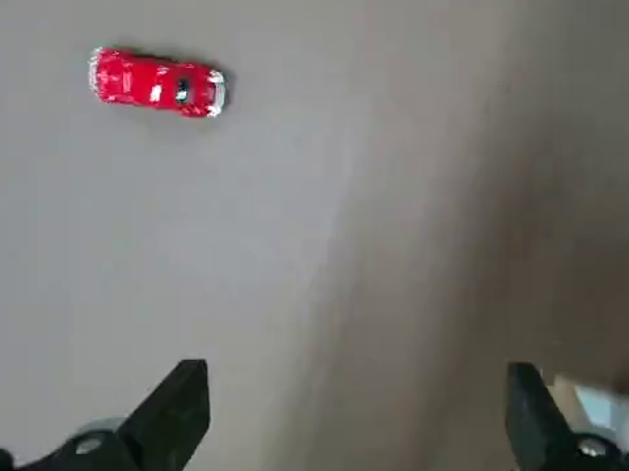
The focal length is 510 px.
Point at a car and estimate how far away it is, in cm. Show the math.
Location: (159, 83)
Opposite edges: (87, 70), (227, 95)
Span in pixels = √((227 - 87)² + (95 - 70)²) = 142 px
Physical span ≈ 11.9 cm
Depth = focal length · physical span / span in pixels = 510 · 11.9 / 142 = 42.7 cm
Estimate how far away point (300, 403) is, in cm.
51.0
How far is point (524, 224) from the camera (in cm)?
44.9
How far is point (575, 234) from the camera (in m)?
0.448
